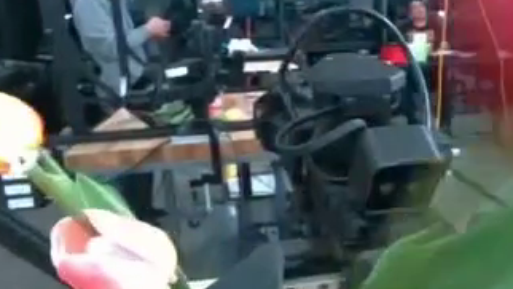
[request] A vertical line starts at the photo's centre and slides sideways. To cross the green leaf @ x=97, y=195 before reaching a side edge, which way should it slide, right or left?
[reply] left
[request] If you kept only the pixel columns with index below width / 2, would the green leaf still be visible?
[reply] yes
